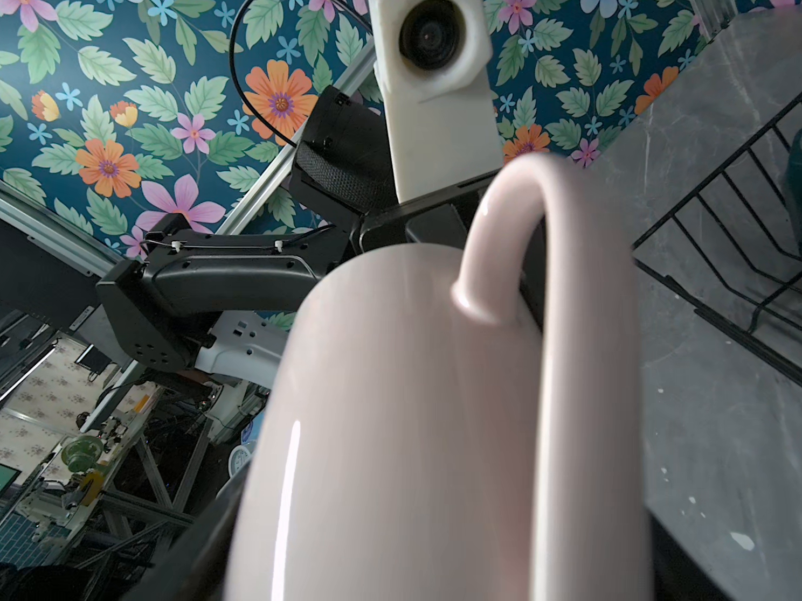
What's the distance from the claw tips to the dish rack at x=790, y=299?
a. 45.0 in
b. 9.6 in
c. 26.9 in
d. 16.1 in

d. 16.1 in

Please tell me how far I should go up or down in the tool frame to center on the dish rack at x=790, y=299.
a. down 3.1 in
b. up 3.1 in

a. down 3.1 in

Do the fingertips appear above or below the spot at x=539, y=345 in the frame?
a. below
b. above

a. below

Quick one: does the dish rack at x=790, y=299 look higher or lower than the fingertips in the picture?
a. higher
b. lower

a. higher

